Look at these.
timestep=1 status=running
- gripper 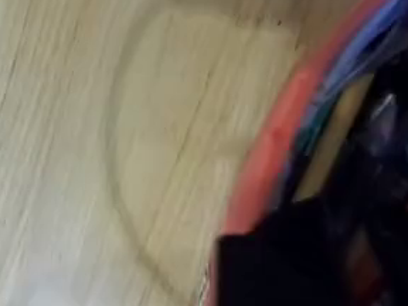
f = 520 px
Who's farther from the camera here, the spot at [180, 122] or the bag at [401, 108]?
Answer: the spot at [180, 122]
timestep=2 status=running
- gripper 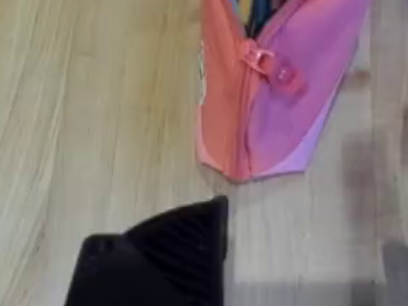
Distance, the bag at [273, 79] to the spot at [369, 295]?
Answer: 14.9 cm
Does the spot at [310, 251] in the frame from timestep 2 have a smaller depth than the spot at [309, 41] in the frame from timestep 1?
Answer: no
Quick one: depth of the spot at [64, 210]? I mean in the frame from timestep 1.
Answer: 29.6 cm
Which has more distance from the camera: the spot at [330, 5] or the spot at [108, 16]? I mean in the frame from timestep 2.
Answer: the spot at [108, 16]
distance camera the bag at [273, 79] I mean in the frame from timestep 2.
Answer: 29.1 cm
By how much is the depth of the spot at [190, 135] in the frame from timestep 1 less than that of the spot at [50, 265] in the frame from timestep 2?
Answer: 8.8 cm
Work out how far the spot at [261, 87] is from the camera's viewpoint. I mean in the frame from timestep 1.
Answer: 26.1 cm
